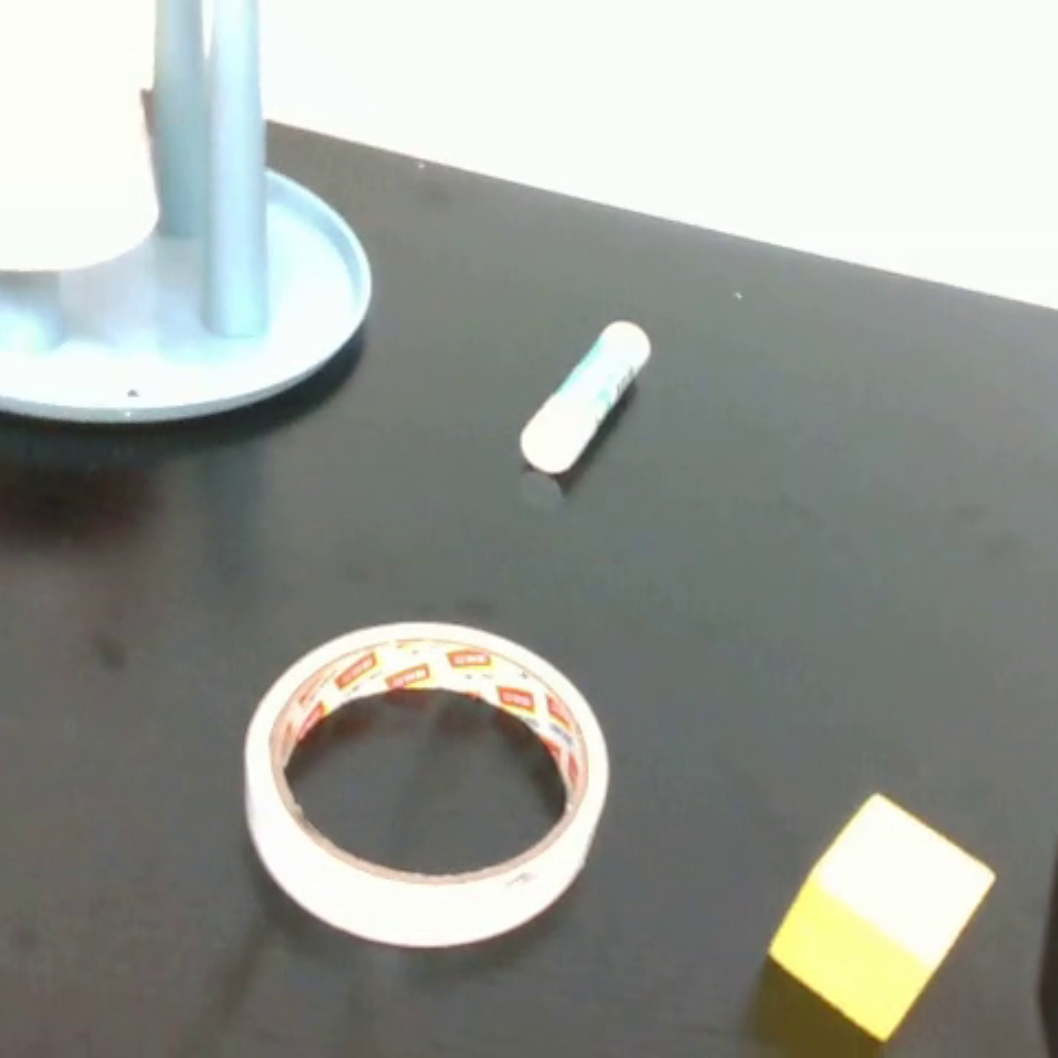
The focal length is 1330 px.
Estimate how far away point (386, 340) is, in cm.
49.6
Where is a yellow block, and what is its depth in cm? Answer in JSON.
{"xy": [882, 913], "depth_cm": 30.3}
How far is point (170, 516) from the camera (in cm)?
40.7
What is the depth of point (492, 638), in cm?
36.7
